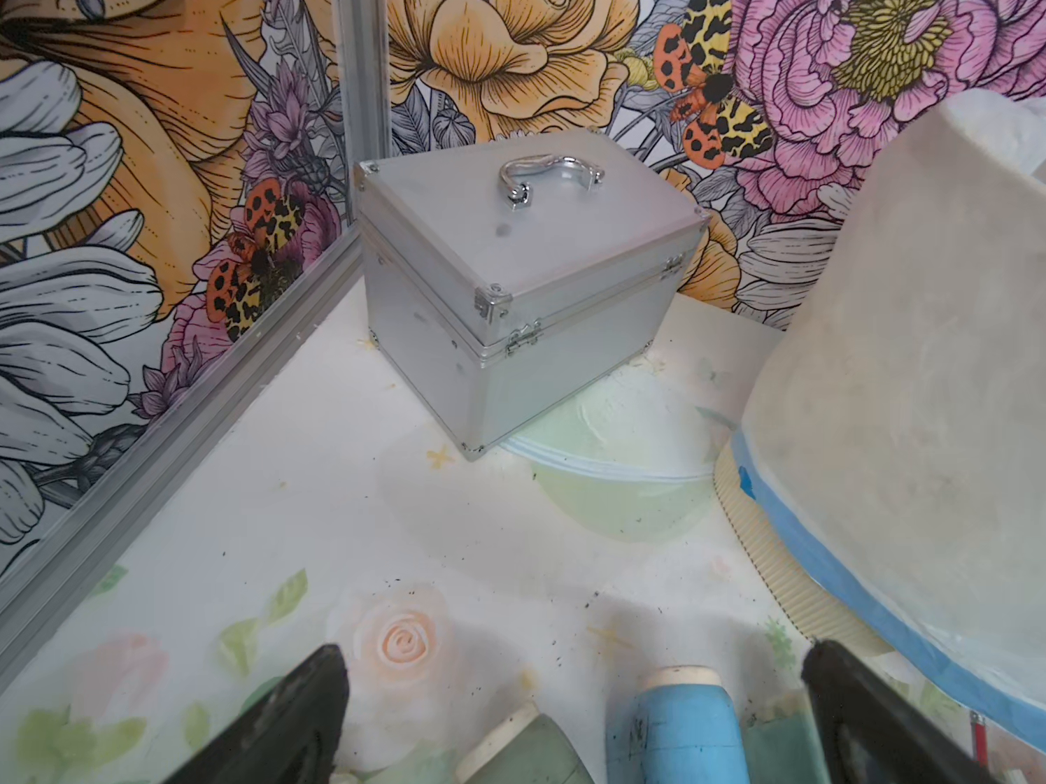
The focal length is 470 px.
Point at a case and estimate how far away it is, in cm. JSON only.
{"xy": [531, 243], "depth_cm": 32.4}
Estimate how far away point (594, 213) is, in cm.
37.0
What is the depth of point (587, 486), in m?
0.41
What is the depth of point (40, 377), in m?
0.29
